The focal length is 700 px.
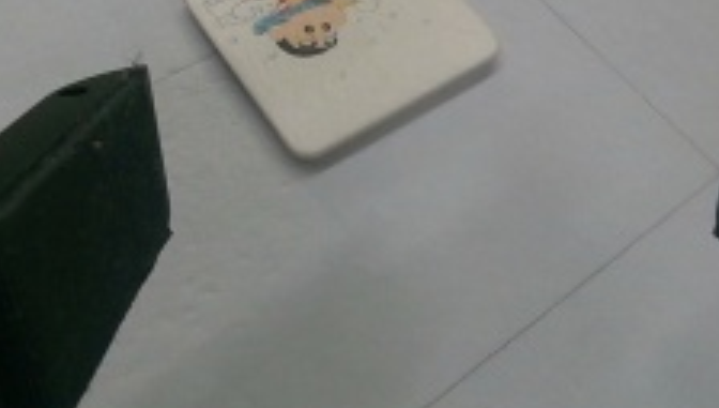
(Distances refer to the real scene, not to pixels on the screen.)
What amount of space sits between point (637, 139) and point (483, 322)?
58 millimetres

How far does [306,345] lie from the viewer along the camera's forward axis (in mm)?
134

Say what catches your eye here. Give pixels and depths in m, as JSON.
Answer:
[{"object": "tile", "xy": [341, 27], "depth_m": 0.161}]

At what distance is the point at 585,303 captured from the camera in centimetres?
13.9

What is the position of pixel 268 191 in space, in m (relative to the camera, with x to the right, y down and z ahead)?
(-0.019, -0.003, 0.149)

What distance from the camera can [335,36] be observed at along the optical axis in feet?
0.53

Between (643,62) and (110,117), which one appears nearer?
(110,117)

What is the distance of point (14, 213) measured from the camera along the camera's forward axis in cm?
6.9

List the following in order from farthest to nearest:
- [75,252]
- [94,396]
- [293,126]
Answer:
[293,126], [94,396], [75,252]

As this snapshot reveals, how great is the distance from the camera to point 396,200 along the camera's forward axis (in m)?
0.15

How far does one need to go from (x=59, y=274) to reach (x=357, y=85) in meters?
0.09

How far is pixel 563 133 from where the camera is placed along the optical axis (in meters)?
0.16

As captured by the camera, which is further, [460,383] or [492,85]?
[492,85]

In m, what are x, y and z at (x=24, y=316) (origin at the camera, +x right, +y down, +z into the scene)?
(-0.033, 0.011, 0.071)

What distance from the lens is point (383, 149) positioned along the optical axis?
6.04 inches

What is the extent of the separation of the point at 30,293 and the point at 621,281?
4.37 inches

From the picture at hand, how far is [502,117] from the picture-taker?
0.518 feet
